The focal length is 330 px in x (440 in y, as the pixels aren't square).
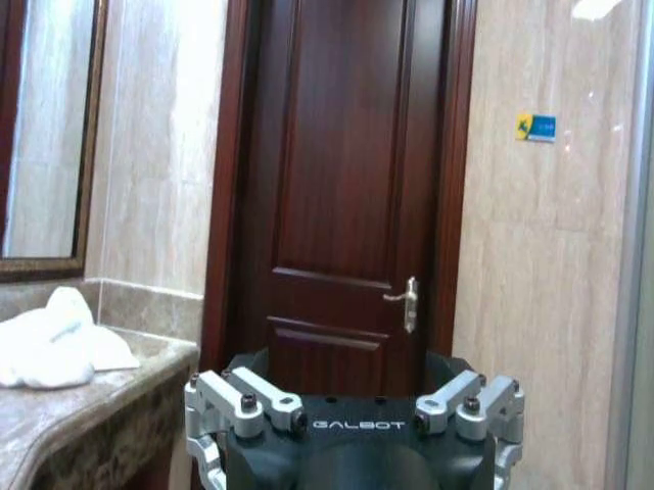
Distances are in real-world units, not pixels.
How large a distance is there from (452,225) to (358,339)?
38.9 centimetres

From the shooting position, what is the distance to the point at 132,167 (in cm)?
103.6

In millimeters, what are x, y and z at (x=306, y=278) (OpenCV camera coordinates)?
(-87, 73, 1073)

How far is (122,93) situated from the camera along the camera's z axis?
1.04 metres

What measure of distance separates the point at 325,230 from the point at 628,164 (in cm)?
89.2

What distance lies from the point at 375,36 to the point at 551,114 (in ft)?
1.83

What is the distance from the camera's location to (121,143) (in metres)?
1.04

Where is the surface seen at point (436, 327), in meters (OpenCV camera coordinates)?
(0.297, 0.170, 0.949)

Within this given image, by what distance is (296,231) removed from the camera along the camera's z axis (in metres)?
1.08

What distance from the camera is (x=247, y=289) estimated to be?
1077 millimetres

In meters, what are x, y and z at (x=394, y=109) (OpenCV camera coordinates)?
(0.199, -0.332, 1.063)

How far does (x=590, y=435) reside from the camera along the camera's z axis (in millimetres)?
930

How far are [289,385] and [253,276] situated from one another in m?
0.29

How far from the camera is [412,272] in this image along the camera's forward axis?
104.8cm

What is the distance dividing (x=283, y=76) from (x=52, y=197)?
2.522 ft

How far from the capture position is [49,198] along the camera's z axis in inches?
39.82

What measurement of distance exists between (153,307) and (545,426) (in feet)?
3.85

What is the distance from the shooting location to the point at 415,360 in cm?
104.3
